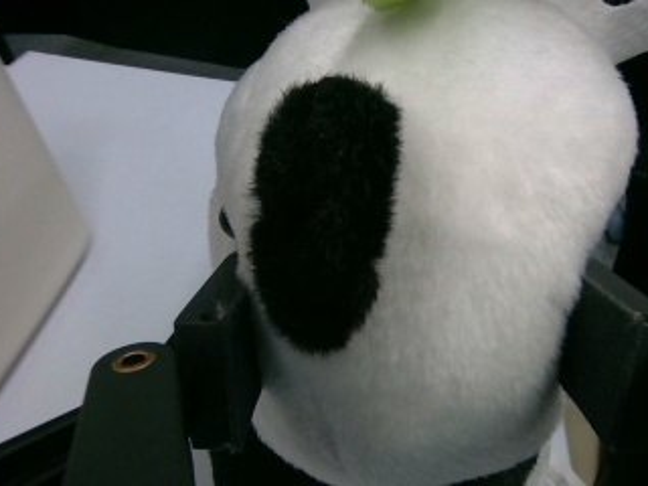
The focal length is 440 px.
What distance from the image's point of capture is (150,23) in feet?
5.08

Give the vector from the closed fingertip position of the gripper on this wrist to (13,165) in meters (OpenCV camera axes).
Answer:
(-0.178, -0.047, 0.127)

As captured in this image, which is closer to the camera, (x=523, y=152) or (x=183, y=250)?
(x=523, y=152)

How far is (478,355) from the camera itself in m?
0.07

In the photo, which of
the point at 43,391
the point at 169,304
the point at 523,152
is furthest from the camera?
the point at 169,304

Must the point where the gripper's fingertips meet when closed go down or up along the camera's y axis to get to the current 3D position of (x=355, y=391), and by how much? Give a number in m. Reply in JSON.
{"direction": "down", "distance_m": 0.019}

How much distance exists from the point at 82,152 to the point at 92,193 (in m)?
0.05

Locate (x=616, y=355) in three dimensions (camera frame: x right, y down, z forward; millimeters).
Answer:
(48, 18, 67)

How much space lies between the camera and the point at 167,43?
5.236 ft

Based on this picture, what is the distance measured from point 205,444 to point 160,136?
0.37 meters

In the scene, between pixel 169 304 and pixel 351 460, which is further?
pixel 169 304

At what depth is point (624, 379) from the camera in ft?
0.21

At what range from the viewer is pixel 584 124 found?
72 mm

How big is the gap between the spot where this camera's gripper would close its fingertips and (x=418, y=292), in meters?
0.04

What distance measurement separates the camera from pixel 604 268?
8.1 cm

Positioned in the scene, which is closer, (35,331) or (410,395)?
(410,395)

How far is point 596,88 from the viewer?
74 mm

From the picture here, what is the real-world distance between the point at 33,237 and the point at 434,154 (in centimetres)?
26.1

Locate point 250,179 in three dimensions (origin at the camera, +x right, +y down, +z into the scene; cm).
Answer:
(-1.3, -1.2, 8.3)

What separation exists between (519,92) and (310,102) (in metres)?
0.04

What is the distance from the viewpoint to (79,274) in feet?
1.01

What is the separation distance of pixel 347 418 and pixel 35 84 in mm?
495

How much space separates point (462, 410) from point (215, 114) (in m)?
0.40

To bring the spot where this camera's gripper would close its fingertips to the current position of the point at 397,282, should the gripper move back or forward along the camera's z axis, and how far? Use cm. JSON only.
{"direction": "back", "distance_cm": 3.7}

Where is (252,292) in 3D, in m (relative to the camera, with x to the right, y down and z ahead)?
(-0.013, 0.009, 0.085)

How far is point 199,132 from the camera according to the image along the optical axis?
40.5cm

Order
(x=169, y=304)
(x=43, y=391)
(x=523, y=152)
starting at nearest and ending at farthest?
(x=523, y=152) → (x=43, y=391) → (x=169, y=304)
